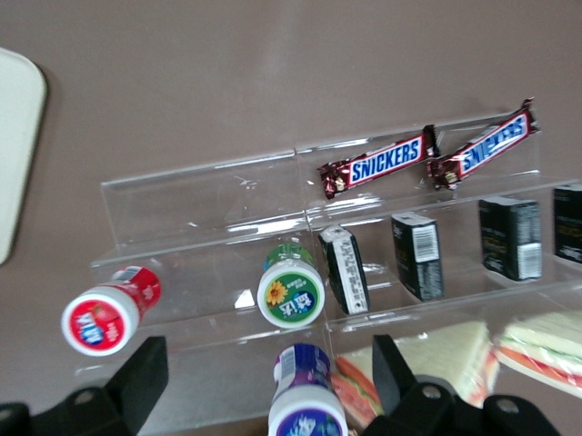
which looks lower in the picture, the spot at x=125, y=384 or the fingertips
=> The spot at x=125, y=384.
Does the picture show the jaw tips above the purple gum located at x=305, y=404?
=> Yes.
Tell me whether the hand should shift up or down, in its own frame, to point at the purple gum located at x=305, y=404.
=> Down.
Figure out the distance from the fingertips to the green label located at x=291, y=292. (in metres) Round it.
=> 0.13 metres.
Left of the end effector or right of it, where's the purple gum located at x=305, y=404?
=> Right.
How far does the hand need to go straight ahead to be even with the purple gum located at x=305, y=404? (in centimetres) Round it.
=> 7 centimetres.
